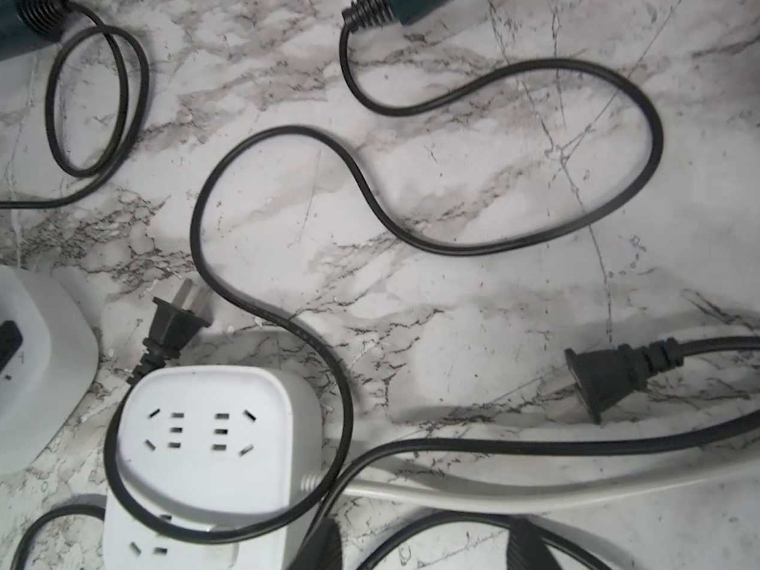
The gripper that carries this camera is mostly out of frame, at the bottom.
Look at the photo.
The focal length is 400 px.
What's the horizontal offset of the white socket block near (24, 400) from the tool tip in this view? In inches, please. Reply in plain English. The lateral move that lines the hand up with the white socket block near (24, 400) is 8.7 inches to the left.
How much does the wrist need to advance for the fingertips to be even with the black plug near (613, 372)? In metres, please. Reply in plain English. Along where the gripper points, the separation between its tips and the black plug near (613, 372) is 0.065 metres.
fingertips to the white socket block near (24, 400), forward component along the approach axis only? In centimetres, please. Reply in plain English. The white socket block near (24, 400) lies ahead of the gripper tips, along the gripper axis, by 11.2 centimetres.
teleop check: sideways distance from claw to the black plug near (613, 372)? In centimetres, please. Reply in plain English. The sideways correction needed to align the end effector with the black plug near (613, 372) is 7.0 centimetres to the right.
